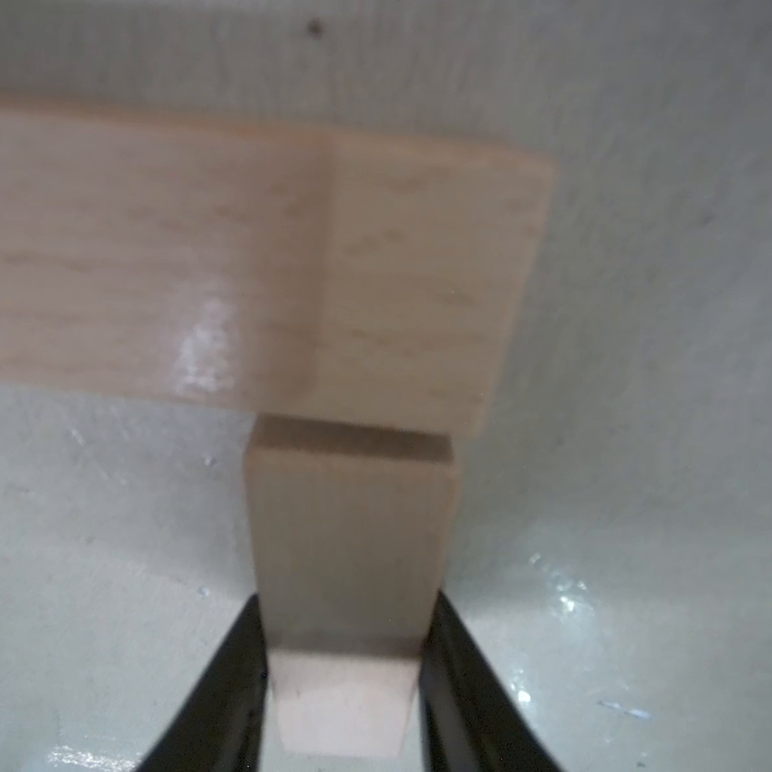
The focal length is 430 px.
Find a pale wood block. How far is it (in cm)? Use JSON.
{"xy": [347, 657], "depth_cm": 8.3}
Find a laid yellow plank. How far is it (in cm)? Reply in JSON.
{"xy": [252, 266], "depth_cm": 4.5}
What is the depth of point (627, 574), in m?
0.085
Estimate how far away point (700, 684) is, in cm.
10.4
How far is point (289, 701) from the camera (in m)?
0.092
